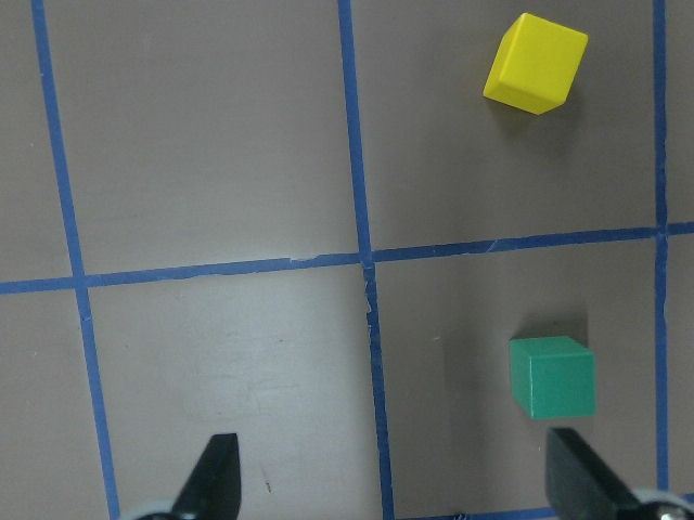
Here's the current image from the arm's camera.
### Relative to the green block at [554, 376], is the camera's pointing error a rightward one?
No

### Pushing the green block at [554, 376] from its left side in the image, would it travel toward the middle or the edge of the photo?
The edge

